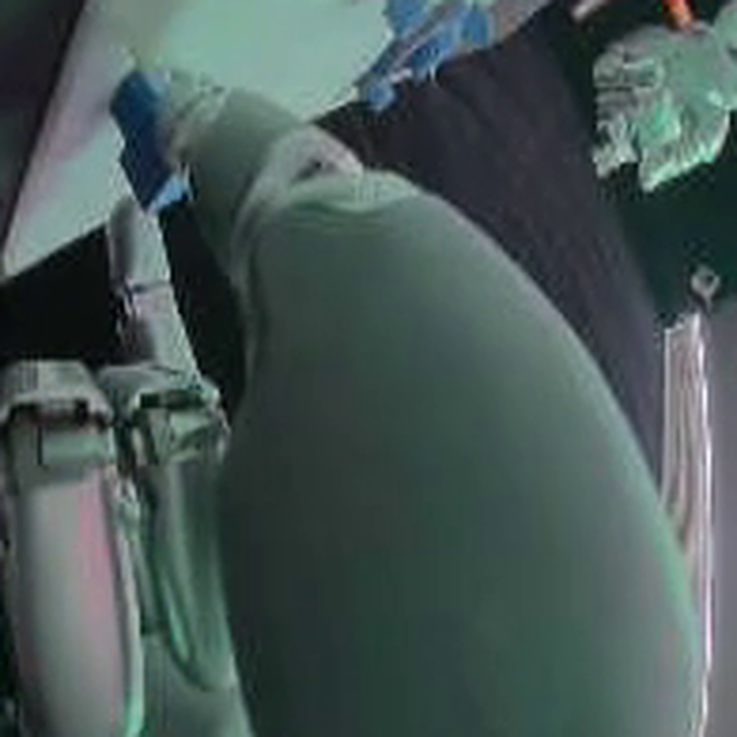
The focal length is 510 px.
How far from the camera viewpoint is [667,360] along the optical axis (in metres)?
2.591

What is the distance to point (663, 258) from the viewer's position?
8.706 ft

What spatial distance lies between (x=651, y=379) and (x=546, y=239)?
1107mm

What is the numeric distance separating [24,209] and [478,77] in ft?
5.277

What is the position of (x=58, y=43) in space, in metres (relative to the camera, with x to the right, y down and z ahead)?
(-0.064, -0.055, 0.084)

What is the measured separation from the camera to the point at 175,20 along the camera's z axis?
0.077 metres

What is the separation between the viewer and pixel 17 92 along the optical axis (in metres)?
0.087

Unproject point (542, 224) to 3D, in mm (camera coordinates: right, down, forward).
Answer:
(574, -363, 1599)

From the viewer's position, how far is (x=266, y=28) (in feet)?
0.368

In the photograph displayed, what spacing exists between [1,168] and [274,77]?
0.092 meters

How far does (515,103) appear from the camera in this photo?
170.6 centimetres

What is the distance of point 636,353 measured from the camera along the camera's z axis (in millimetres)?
2166

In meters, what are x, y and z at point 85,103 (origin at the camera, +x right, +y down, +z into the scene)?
(-0.066, -0.050, 0.101)

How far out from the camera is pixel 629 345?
2079 mm

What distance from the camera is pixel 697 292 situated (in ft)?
8.784
